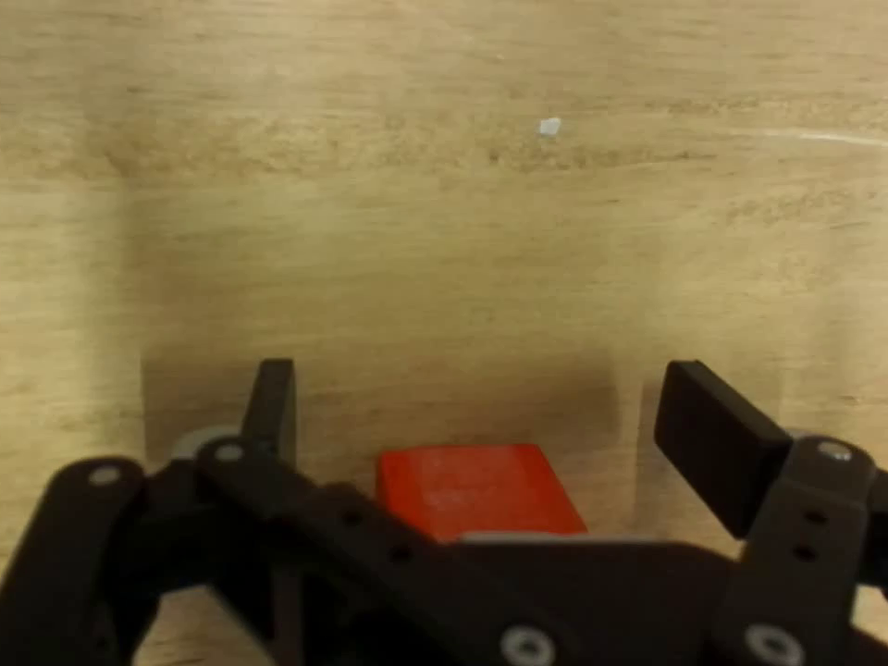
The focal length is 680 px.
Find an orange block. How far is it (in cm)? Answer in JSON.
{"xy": [473, 486], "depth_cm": 15.2}
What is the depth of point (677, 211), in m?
0.168
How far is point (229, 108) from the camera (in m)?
0.153
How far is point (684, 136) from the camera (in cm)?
16.6
